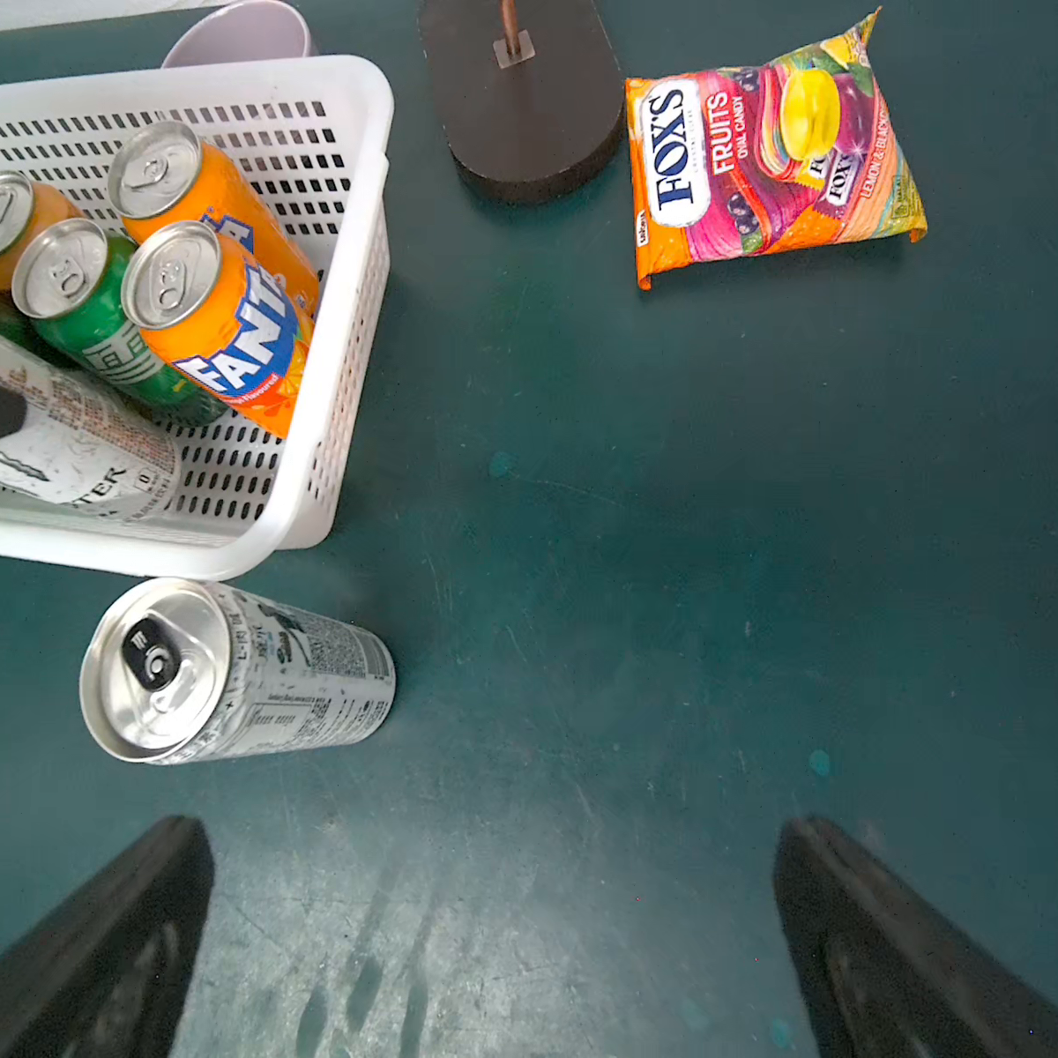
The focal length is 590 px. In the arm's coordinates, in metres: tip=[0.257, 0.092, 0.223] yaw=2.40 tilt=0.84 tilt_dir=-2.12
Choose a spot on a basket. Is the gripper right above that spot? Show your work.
Basket: pixel (204, 78)
Going straight down, the gripper lands at: (568, 789)
Gap right in the picture ≈ -0.187 m
Gap up in the picture ≈ 0.352 m
Picture right, in the arm's axes = (cos(yaw), sin(yaw)) = (cos(2.40), sin(2.40)) = (-0.737, 0.675)
Picture up, in the arm's axes = (-sin(yaw), cos(yaw)) = (-0.675, -0.737)
Move = gap right × picture right + gap up × picture up = -0.187 × (-0.737, 0.675) + 0.352 × (-0.675, -0.737) = (-0.100, -0.386) m
New position = tip + move = (0.257, 0.092) + (-0.100, -0.386) = (0.157, -0.294) m
Length of the move = √((-0.100)² + (-0.386)²) = 0.399 m
Lined up (within 0.02 m)? 0.399 ≥ 0.02, so no
